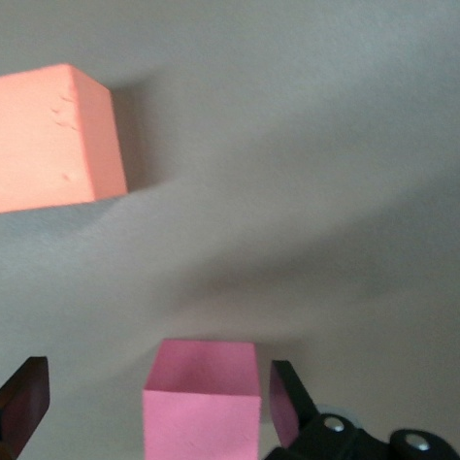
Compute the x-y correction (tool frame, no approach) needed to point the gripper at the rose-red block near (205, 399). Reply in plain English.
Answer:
Jog 2.1 cm right and 2.1 cm down.
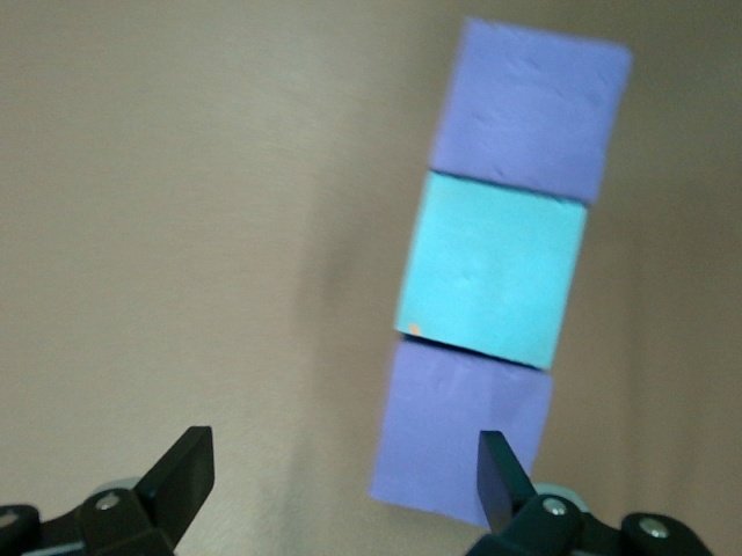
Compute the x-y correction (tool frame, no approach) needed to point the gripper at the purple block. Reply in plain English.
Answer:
Jog 4.3 cm right and 0.5 cm up.
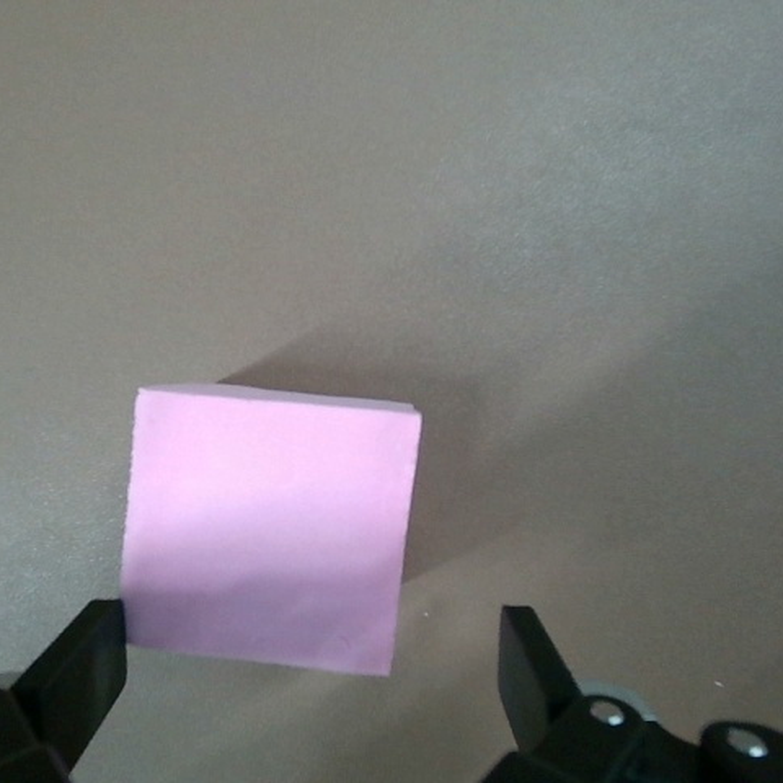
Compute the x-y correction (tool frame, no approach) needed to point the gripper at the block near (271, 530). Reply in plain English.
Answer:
Jog 0.8 cm left and 3.5 cm up.
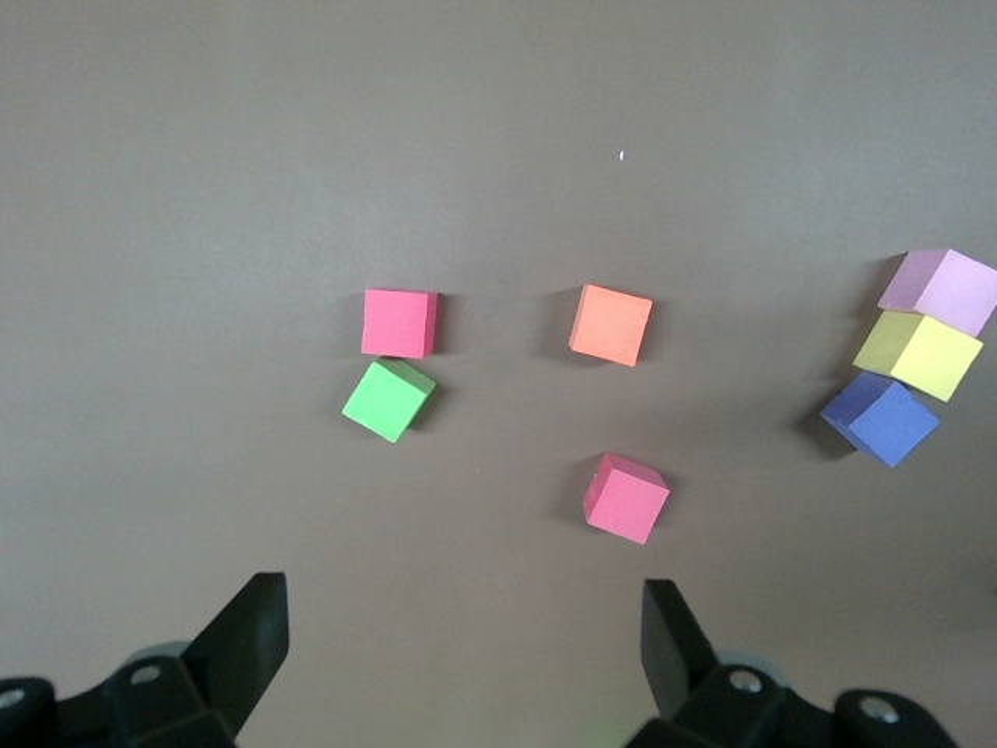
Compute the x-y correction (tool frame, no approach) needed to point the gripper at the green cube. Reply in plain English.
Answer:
Jog 10.1 cm left and 0.8 cm up.
